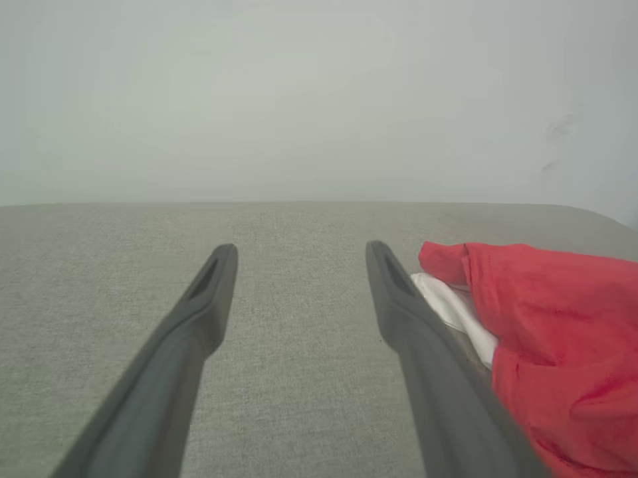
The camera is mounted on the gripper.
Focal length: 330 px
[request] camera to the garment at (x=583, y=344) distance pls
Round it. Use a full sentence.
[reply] The distance from the camera to the garment at (x=583, y=344) is 21 cm.
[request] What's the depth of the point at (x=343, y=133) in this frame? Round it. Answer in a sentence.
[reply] The distance from the camera to the point at (x=343, y=133) comes out to 61 cm.
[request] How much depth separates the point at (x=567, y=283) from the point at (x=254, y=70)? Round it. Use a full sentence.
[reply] The range offset of the point at (x=254, y=70) beyond the point at (x=567, y=283) is 30 cm.
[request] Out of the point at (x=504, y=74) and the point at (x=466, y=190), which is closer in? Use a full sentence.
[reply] Measured from the camera, the closer of the point at (x=504, y=74) and the point at (x=466, y=190) is the point at (x=504, y=74).
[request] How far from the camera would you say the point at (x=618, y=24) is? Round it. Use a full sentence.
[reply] From where the picture was taken, the point at (x=618, y=24) is about 61 cm away.
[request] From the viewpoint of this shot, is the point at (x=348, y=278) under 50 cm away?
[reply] yes
